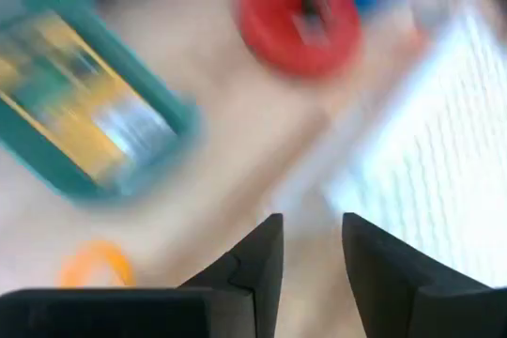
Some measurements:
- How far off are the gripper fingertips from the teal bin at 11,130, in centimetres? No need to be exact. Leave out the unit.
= 20
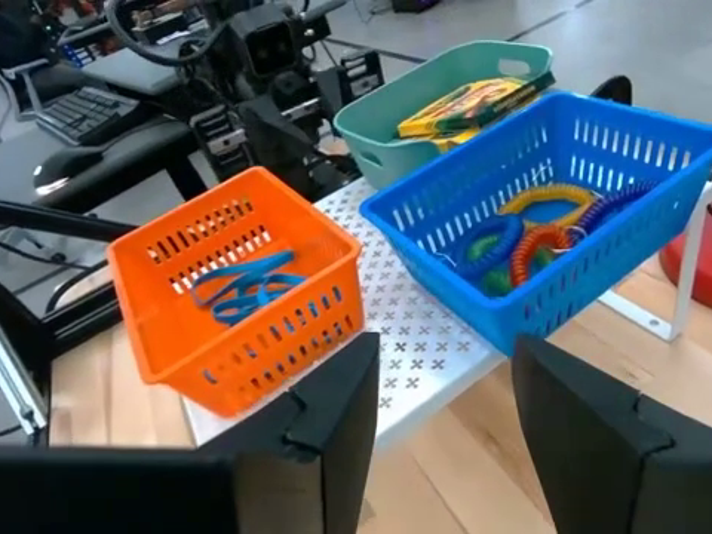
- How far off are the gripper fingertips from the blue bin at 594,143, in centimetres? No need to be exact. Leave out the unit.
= 23
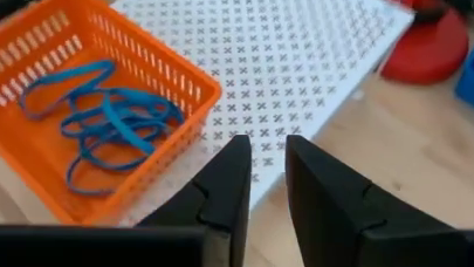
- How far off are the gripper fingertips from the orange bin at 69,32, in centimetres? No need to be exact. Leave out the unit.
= 24
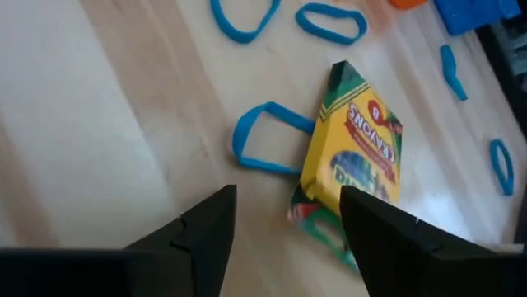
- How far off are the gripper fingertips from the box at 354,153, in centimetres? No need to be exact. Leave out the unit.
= 5
